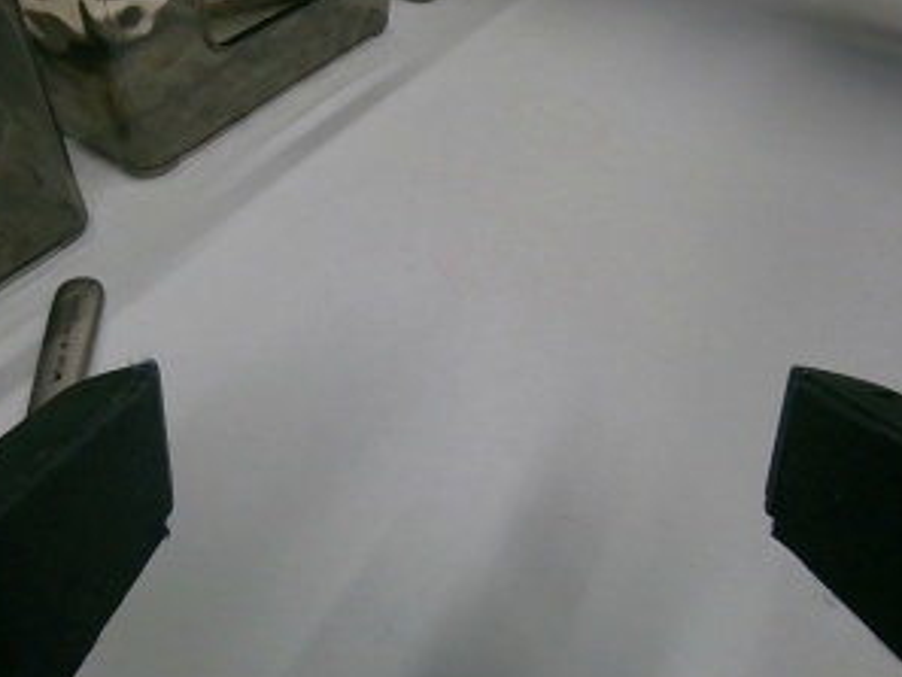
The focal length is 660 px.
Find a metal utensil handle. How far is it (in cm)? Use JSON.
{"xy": [68, 338], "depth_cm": 17.3}
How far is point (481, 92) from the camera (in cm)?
27.8
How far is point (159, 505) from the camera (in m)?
0.085
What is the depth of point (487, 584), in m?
0.147
